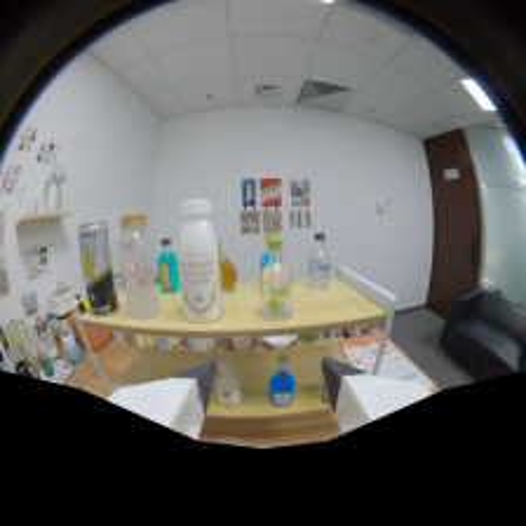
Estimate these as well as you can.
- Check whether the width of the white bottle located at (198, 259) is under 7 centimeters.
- yes
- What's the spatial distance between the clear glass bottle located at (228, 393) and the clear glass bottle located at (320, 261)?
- 26.2 centimeters or so.
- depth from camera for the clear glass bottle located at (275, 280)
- It's 23.5 centimeters away.
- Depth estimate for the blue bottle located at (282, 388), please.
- Approximately 27.0 centimeters.
